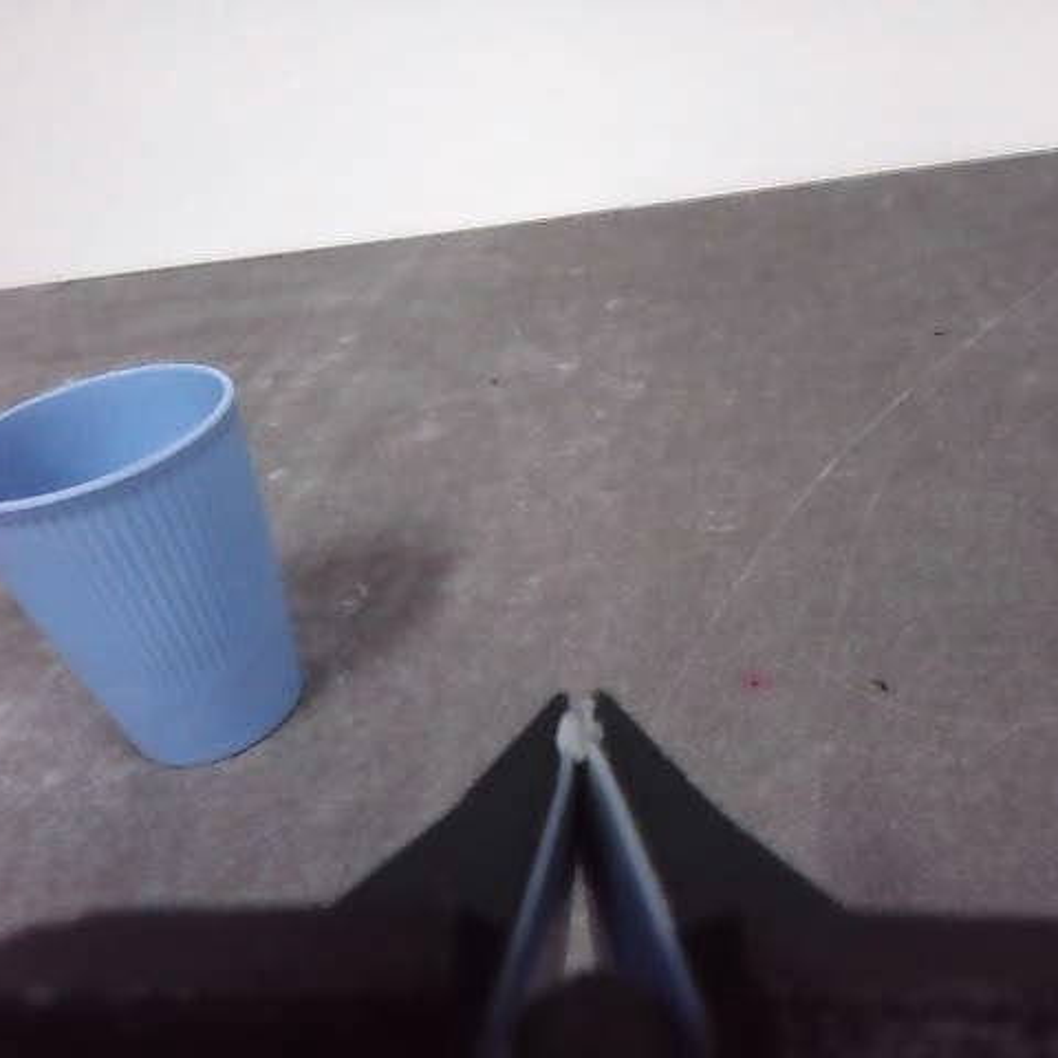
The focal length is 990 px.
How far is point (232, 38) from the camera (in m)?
0.699
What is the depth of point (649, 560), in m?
0.362
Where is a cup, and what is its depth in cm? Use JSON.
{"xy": [128, 565], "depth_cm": 27.1}
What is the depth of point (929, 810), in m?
0.253
